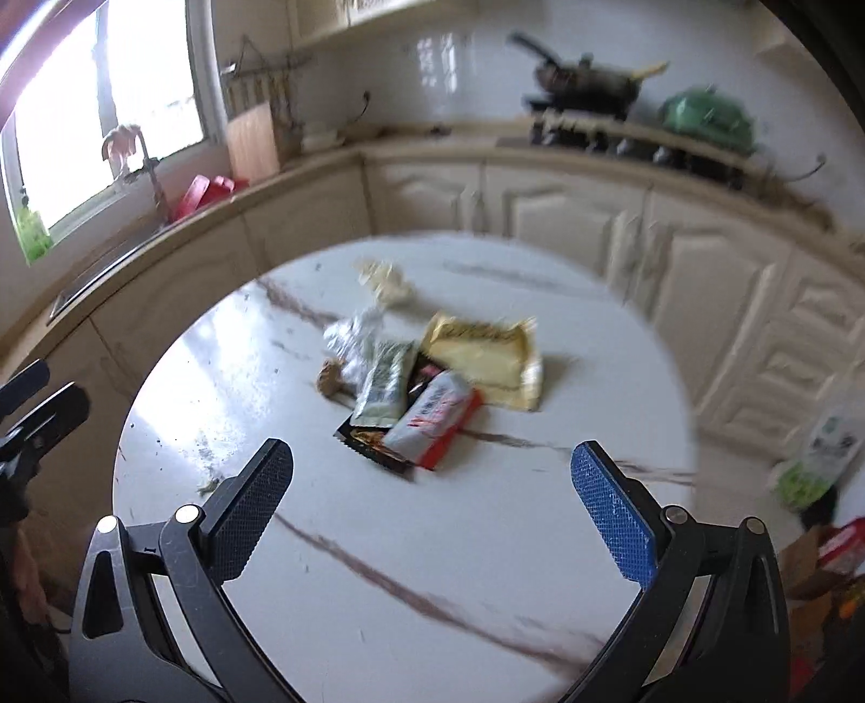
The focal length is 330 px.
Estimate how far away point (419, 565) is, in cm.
16.0
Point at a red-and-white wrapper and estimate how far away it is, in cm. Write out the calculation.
Position in the image: (432, 422)
Edge pixels: (412, 404), (451, 437)
Apparent size = √((451 − 412)² + (437 − 404)²) = 51 px
True size ≈ 3.5 cm
Depth = focal length × true size / apparent size = 330 × 3.5 / 51 = 22.6 cm
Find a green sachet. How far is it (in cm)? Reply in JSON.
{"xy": [384, 384], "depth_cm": 24.7}
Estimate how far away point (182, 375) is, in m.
0.311
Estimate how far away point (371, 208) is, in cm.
103.7
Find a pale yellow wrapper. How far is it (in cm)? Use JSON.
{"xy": [387, 280], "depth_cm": 34.6}
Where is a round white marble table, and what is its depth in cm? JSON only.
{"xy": [432, 568], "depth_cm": 15.8}
